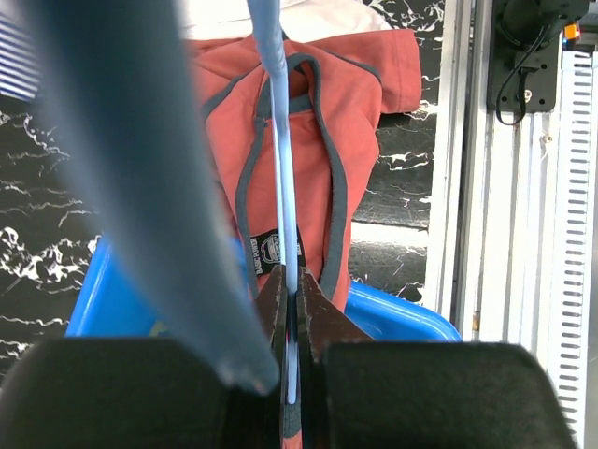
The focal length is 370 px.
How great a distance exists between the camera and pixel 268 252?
279 millimetres

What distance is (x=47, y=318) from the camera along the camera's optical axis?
428 millimetres

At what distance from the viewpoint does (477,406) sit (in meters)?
0.030

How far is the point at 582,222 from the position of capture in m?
0.390

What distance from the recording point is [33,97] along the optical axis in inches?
17.26

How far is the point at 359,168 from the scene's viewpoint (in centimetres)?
34.3

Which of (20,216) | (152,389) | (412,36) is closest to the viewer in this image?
(152,389)

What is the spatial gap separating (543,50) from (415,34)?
0.456ft

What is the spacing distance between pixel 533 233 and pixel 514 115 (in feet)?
0.438

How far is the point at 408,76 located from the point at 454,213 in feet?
0.511

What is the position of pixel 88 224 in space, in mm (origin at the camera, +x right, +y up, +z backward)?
(-254, 5, -433)

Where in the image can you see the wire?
[280,140]

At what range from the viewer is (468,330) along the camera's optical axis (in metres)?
0.391

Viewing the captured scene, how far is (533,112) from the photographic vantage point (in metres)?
0.399

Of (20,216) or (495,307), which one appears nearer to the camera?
(495,307)

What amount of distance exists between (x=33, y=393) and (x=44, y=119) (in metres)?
0.533

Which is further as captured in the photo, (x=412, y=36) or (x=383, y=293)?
(x=412, y=36)

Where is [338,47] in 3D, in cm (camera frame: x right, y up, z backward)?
(4.1, 19.1, -38.4)
